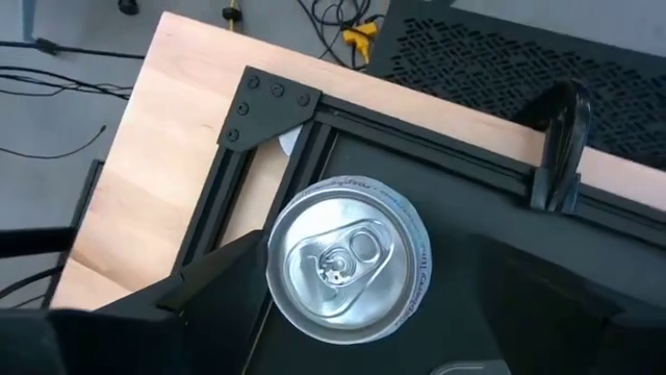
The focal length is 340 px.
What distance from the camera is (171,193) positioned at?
0.901 ft

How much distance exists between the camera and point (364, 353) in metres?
0.236

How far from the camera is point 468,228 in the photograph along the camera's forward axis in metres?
0.229

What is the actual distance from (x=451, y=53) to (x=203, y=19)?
1.068m

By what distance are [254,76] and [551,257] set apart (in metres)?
0.235

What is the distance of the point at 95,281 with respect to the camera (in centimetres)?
28.3

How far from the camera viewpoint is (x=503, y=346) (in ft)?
0.285

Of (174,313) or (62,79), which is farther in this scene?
(62,79)

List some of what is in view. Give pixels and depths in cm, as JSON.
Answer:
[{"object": "black frame rail", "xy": [313, 116], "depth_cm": 23.2}]

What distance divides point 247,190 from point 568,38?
0.468 metres

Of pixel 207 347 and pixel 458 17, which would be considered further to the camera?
pixel 458 17

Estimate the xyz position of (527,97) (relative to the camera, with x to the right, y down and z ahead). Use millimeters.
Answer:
(262, -128, 459)

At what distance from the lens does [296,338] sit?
246 mm

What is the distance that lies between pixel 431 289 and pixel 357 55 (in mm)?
963

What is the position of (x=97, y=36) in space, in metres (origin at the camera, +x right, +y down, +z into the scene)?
(-0.937, -0.603, 1.307)

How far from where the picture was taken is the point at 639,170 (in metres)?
0.206

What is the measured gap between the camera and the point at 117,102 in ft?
4.186

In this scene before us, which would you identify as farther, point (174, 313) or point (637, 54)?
point (637, 54)
